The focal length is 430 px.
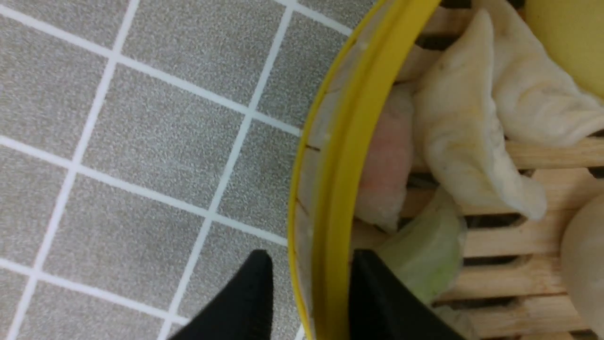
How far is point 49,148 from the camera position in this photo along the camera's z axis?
136mm

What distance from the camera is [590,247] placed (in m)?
0.120

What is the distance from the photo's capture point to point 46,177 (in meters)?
0.137

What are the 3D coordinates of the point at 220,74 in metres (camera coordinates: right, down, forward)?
(-0.028, -0.034, 0.142)

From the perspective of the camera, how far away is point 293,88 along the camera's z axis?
146 millimetres

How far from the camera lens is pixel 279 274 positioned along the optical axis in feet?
0.501

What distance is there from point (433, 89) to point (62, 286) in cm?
13.1

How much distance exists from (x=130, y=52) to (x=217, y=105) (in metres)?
0.031

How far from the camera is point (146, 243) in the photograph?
14.4cm

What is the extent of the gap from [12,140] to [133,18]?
54 mm

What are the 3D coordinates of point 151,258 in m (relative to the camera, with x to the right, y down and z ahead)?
(-0.052, 0.028, 0.145)

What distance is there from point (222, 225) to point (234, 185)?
14mm

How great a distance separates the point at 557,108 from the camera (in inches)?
4.36

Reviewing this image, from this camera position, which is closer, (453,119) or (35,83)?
(453,119)

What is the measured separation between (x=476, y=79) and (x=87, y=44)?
0.116 m

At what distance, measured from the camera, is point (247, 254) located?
150mm

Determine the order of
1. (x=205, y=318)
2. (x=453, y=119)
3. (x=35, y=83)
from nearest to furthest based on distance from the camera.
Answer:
(x=205, y=318), (x=453, y=119), (x=35, y=83)

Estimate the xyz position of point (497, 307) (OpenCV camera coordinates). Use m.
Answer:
(0.063, 0.043, 0.139)

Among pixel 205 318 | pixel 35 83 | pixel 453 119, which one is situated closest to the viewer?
pixel 205 318

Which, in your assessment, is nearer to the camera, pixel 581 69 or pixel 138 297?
pixel 581 69

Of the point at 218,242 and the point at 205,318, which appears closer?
the point at 205,318

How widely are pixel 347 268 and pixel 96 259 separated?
9.2cm

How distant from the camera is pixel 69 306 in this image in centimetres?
14.2
